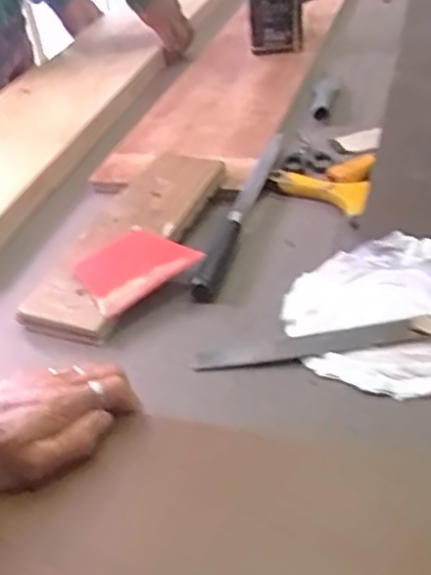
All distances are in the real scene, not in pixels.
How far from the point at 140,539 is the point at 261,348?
0.653 feet

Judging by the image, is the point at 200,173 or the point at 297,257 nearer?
the point at 297,257

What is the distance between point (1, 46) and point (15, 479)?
36.42 inches

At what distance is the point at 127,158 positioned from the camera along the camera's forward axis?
2.702 feet

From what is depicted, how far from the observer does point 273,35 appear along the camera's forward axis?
3.574 feet

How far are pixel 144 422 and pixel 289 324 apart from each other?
168mm

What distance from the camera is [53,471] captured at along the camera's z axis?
0.395 meters

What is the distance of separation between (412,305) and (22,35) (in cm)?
97.2

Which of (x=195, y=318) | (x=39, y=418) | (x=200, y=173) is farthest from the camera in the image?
(x=200, y=173)

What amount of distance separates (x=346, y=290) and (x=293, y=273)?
0.084 metres

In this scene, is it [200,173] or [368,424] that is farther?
[200,173]

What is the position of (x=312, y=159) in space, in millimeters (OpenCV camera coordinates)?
(120, -157, 795)

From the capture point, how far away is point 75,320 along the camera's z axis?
56.8cm

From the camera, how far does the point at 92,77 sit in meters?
1.065

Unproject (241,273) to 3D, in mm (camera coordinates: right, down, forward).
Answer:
(27, -14, 665)

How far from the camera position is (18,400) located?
0.412 m

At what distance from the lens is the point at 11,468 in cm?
39.0

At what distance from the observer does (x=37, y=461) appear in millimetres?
393

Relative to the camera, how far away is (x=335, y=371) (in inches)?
19.58

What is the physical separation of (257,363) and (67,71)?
2.525 feet

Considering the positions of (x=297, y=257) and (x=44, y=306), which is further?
(x=297, y=257)

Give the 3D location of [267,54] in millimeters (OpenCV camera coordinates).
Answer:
(93, -412, 1155)

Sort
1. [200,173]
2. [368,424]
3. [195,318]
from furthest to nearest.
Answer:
1. [200,173]
2. [195,318]
3. [368,424]
